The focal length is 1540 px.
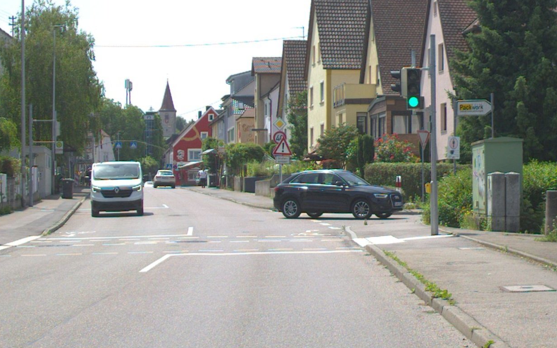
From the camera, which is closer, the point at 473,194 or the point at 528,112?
the point at 473,194

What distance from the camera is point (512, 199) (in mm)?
35235

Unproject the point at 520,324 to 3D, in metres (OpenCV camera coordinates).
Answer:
(2.11, 1.31, 13.45)

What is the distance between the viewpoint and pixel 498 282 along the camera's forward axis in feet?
60.1

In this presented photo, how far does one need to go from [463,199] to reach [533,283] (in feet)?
72.1

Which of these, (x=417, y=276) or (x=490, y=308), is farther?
(x=417, y=276)

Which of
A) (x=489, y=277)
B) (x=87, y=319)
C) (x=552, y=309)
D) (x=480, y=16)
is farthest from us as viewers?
(x=480, y=16)

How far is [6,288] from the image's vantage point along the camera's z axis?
2066 cm

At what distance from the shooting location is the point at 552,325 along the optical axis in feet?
43.6

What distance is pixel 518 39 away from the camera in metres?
58.0

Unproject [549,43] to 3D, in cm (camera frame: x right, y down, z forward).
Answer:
(1003, -480, 5700)

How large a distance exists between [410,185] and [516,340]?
4406 cm

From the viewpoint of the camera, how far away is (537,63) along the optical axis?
57600 mm

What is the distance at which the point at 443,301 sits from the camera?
1655cm

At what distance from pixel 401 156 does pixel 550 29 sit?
11.4 m

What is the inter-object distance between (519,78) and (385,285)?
3858cm

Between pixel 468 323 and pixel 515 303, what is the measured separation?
65.1 inches

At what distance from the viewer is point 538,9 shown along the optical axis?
191 ft

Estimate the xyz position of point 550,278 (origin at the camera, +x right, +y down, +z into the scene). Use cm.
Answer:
(331, 126, 1870)

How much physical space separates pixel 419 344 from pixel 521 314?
1.81m

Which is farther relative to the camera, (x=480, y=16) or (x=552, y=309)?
(x=480, y=16)

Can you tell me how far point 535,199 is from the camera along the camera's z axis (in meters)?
36.1

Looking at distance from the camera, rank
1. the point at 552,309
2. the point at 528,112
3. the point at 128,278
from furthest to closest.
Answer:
the point at 528,112 → the point at 128,278 → the point at 552,309
